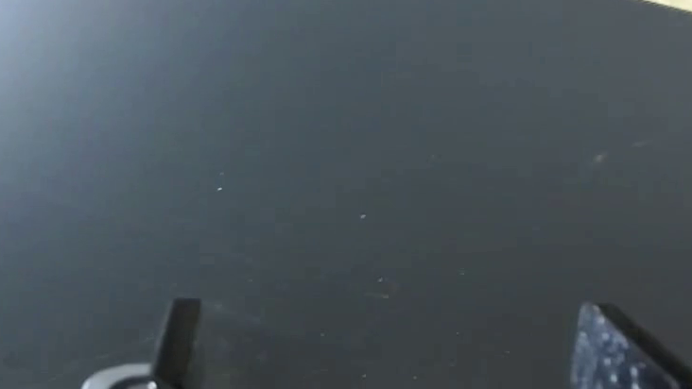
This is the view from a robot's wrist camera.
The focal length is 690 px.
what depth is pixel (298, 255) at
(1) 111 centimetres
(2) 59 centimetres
2
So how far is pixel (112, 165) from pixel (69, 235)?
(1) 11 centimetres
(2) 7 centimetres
2
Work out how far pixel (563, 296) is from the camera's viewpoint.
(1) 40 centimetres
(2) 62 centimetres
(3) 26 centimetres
2
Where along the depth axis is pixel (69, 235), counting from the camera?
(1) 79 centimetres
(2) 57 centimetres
2
